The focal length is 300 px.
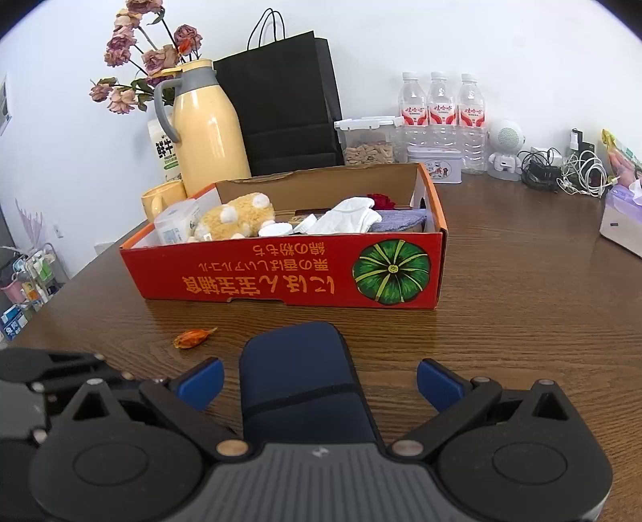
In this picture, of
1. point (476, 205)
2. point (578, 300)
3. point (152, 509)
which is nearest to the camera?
point (152, 509)

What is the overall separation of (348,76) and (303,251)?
1.823 feet

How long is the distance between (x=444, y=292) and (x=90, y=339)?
38.7cm

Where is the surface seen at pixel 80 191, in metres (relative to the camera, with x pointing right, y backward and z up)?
(-1.085, -0.958, 0.443)

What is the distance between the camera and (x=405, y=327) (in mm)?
226

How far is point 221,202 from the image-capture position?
470mm

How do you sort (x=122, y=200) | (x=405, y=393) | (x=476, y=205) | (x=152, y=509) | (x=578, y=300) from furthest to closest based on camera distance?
1. (x=122, y=200)
2. (x=476, y=205)
3. (x=578, y=300)
4. (x=405, y=393)
5. (x=152, y=509)

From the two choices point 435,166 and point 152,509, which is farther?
point 435,166

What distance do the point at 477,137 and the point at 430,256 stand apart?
48.5cm

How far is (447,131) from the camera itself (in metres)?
0.517

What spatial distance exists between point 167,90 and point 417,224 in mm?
681

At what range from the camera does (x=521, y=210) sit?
384mm

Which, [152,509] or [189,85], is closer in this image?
[152,509]

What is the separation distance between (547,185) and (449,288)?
0.448 m

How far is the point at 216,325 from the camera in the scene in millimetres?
263

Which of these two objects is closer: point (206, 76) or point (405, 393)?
point (405, 393)

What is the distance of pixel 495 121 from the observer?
485 mm

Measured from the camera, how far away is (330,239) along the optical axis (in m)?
0.215

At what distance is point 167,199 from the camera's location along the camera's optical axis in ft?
1.667

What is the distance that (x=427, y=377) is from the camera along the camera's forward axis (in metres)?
0.120

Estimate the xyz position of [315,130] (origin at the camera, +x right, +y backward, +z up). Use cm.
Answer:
(-1.3, -53.5, 31.8)

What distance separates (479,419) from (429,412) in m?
0.105

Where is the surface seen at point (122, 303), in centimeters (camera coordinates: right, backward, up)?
(-25.7, -32.4, -1.8)
